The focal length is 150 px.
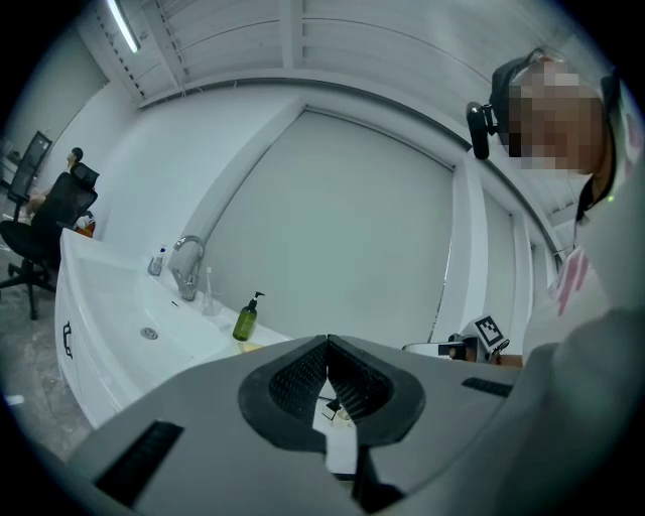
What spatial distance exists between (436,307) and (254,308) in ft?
3.438

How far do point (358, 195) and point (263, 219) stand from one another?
61.8cm

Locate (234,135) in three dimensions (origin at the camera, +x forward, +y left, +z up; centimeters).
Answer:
(78.8, 61.8, 85.3)

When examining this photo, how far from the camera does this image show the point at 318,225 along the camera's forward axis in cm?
87.7

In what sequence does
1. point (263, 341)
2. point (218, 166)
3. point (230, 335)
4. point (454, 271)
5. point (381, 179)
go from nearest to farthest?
point (230, 335), point (263, 341), point (218, 166), point (454, 271), point (381, 179)

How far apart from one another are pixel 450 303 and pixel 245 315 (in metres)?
1.101

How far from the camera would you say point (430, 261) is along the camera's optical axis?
0.889 metres

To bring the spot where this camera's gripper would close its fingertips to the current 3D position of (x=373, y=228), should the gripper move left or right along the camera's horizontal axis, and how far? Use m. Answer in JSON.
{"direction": "right", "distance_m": 0.295}

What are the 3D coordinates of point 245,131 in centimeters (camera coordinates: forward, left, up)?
(79.9, 54.2, 88.1)

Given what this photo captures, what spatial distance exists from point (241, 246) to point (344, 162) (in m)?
0.901

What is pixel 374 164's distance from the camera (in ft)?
3.310

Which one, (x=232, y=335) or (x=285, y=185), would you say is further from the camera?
(x=285, y=185)

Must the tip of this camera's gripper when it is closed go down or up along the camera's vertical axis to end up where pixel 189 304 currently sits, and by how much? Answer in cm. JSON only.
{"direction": "down", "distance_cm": 13.4}

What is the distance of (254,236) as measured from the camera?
83.7 centimetres

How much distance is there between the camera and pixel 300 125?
1065 millimetres

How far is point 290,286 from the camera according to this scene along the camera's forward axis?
0.796 meters

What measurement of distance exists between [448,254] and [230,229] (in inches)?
58.15

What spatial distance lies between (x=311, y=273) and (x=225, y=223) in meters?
0.628

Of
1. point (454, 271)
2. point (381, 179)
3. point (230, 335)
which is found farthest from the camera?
point (381, 179)

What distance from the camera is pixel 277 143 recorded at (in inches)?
39.43

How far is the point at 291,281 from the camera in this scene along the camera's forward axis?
2.631 feet

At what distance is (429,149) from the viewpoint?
42.32 inches

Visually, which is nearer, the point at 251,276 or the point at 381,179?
the point at 251,276

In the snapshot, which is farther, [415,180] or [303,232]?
[415,180]

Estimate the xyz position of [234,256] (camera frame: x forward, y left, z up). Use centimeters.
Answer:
(80.3, 51.7, 1.3)

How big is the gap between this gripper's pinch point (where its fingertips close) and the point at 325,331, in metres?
0.734

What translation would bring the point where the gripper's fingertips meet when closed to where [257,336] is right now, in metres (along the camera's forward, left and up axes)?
(0.404, 0.260, -0.241)
